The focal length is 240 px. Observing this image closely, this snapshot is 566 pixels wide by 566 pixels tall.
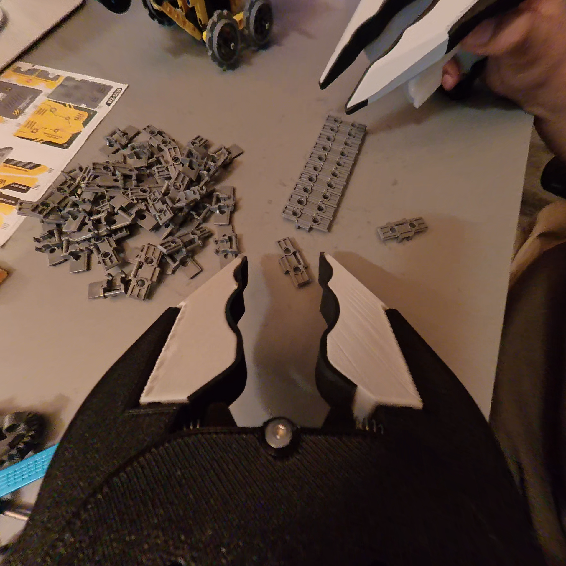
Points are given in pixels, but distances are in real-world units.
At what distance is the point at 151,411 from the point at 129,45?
0.379m

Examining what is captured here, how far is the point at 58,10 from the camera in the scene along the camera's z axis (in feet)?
0.897

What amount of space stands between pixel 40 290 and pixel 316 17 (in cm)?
40.5

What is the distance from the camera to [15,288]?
164 millimetres

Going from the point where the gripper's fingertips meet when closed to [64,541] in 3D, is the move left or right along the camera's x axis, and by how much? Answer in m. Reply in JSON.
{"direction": "left", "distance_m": 0.036}

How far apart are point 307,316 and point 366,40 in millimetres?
209

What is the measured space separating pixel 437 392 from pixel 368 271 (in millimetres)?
119

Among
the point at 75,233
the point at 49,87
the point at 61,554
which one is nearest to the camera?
the point at 61,554

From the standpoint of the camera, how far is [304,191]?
19.2cm

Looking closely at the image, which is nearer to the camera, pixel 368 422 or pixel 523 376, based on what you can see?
pixel 368 422

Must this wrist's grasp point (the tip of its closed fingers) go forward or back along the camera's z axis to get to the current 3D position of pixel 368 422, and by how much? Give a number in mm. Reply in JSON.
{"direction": "back", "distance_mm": 87}

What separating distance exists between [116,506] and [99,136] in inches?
10.97

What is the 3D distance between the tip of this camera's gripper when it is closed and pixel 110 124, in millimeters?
218

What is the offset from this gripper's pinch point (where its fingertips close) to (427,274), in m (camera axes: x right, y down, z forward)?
(0.107, 0.008, 0.022)

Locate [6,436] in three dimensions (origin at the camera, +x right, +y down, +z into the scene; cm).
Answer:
(-14.2, 7.9, 12.2)

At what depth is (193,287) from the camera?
0.550 feet

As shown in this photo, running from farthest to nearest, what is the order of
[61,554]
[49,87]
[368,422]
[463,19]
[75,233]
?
[49,87] → [75,233] → [463,19] → [368,422] → [61,554]

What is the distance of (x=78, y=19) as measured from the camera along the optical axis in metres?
0.275

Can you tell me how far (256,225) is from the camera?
7.33 inches

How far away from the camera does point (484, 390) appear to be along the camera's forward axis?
0.485ft

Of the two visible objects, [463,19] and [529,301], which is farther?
[529,301]

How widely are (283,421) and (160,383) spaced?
0.035 m

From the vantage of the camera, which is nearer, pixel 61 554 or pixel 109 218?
pixel 61 554

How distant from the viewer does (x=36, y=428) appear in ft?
0.428

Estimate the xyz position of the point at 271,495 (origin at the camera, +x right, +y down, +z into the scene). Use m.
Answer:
(-0.002, 0.039, 0.043)

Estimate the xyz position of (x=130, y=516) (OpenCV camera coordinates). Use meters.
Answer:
(-0.026, 0.040, 0.041)

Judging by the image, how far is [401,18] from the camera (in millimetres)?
177
